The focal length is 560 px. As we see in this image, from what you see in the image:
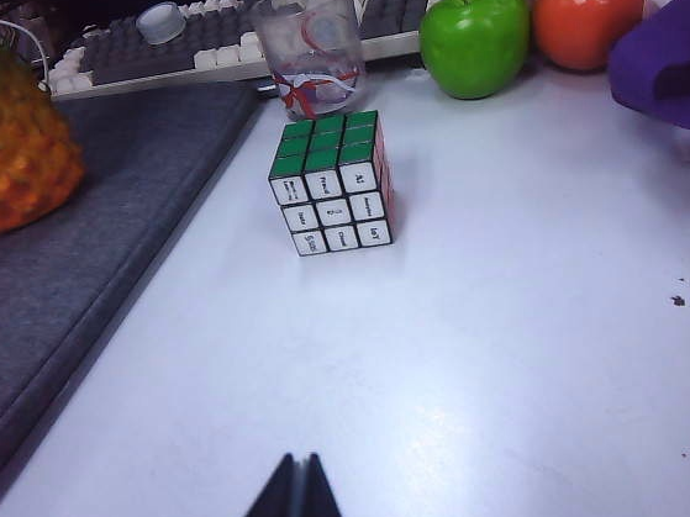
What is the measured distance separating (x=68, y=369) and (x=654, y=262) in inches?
11.51

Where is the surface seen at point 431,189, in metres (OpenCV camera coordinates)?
(0.054, -0.043, 0.348)

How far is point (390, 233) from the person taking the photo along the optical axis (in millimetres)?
315

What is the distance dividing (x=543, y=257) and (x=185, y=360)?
0.616ft

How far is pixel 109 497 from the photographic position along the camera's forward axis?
0.236 metres

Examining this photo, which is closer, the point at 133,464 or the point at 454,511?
the point at 454,511

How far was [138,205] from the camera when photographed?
1.233 feet

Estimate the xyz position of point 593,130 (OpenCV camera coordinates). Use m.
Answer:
(0.158, -0.082, 0.355)

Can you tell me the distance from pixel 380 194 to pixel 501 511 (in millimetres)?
162

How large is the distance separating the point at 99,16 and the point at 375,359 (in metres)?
0.635

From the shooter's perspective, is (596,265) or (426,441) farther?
(596,265)

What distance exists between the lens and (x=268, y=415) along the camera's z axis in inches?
9.77

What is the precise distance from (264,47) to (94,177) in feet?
0.526

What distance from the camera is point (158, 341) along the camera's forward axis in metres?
0.302

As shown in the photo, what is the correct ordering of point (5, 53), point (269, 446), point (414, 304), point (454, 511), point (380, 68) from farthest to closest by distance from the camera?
point (380, 68) → point (5, 53) → point (414, 304) → point (269, 446) → point (454, 511)

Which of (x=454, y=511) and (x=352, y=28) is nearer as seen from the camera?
(x=454, y=511)

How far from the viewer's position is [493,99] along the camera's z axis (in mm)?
416

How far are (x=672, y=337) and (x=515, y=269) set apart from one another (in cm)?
7.5

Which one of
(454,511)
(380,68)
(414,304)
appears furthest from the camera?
(380,68)

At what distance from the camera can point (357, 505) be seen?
20.9 centimetres

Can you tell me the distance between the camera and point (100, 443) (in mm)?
259

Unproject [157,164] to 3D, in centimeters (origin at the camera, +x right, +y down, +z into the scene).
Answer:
(-13.7, -6.9, 41.3)

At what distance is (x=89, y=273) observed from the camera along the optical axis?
0.329 m
